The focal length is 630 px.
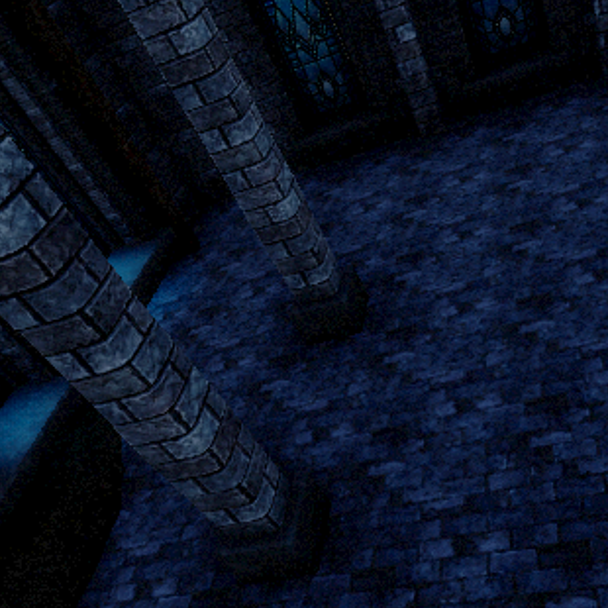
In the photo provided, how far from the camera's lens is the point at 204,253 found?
11.0m

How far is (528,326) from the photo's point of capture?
6099mm

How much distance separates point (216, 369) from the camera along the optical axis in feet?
26.5

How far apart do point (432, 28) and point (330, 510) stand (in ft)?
25.6

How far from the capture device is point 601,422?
188 inches

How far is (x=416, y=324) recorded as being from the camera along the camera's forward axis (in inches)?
274

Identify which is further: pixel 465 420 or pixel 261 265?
pixel 261 265

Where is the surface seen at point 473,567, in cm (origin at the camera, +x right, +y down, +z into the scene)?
(125, 196, 431)

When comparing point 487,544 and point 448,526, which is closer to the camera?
point 487,544

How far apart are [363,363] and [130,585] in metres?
3.11

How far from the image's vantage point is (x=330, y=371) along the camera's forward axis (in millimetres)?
7004

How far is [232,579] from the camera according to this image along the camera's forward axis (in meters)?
5.33

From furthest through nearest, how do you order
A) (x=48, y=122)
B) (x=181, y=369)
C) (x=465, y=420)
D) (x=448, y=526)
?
(x=48, y=122) > (x=465, y=420) > (x=448, y=526) > (x=181, y=369)

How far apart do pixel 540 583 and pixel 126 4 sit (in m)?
5.54

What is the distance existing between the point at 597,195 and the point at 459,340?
9.00 ft

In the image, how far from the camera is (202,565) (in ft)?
18.4

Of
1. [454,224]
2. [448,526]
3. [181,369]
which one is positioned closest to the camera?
[181,369]

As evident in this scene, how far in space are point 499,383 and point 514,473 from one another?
109 centimetres

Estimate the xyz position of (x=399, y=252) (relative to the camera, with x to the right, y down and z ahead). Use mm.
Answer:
(1289, -656, 8356)

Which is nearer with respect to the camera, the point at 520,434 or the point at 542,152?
the point at 520,434

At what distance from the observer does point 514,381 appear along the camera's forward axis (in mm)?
5596

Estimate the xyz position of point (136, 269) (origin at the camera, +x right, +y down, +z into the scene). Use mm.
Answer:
(-2316, -412, 9943)

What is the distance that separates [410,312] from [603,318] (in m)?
2.22
